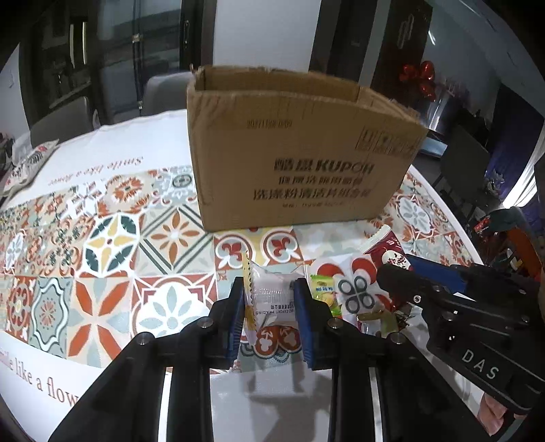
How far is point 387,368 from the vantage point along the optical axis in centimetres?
5.6

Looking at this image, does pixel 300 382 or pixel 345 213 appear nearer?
pixel 300 382

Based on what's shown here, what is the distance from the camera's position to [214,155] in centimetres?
14.6

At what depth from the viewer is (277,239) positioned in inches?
9.07

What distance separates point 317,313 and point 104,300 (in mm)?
206

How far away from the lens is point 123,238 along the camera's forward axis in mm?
206

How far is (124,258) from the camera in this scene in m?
0.190

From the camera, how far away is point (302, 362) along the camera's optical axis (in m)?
0.151

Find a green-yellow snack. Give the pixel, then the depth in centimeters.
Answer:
(325,294), 18.0 centimeters

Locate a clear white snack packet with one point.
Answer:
[269, 296]

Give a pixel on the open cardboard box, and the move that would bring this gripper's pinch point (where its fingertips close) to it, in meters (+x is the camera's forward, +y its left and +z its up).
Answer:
[300,163], offset (0.038, -0.026, 0.092)

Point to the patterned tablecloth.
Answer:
(112,245)

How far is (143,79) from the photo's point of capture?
897 mm

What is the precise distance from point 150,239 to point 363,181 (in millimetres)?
242

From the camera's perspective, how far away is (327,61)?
240.6 centimetres

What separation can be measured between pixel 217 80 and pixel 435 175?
2.878 m

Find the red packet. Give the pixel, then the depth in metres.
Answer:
(388,252), 0.132 metres

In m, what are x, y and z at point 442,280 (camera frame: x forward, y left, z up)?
(0.103, -0.118, -0.033)

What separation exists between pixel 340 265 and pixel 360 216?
0.079 metres

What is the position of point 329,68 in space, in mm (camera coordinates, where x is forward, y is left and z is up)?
(2439, -932, 2557)

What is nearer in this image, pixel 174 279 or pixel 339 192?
pixel 174 279

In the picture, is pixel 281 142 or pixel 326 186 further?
pixel 326 186
